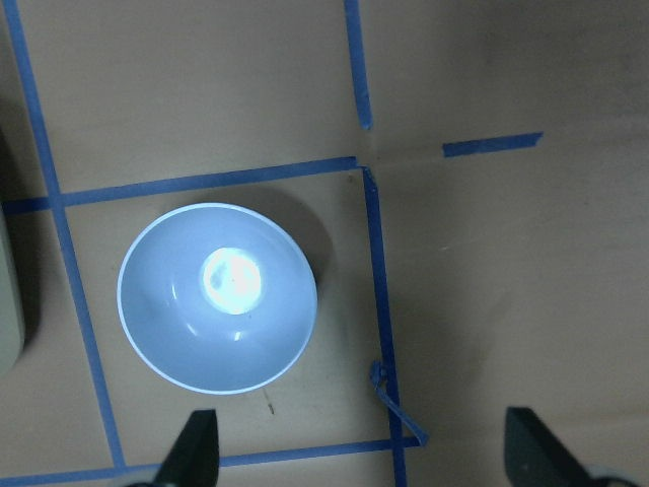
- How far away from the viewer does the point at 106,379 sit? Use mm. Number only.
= 389
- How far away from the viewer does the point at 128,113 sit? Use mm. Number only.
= 342
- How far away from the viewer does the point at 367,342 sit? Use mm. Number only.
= 380
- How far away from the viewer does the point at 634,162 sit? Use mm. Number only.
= 347
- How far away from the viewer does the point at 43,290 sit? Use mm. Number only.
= 372
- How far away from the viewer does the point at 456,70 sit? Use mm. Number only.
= 334
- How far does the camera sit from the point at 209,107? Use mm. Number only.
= 341
